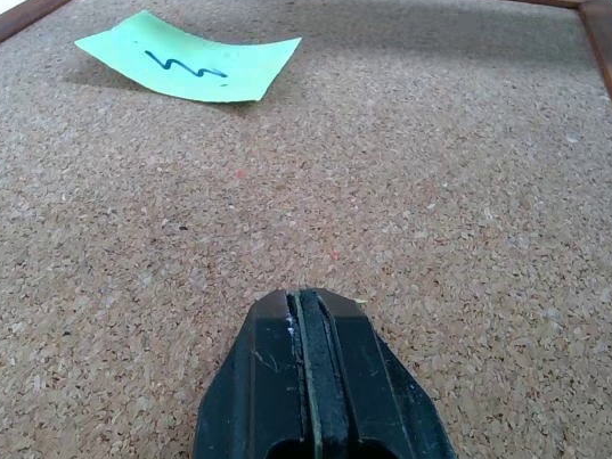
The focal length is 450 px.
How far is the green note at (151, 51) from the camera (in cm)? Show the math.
True size ≈ 8.4 cm
Edge pixels: (81, 39), (276, 75)
Size in the image = √((276 - 81)² + (75 - 39)²) = 198 px
Depth = focal length · true size / size in the image = 450 · 8.4 / 198 = 19.1 cm
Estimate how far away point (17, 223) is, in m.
0.130
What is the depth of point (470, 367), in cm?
10.1
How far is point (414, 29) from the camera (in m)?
0.223
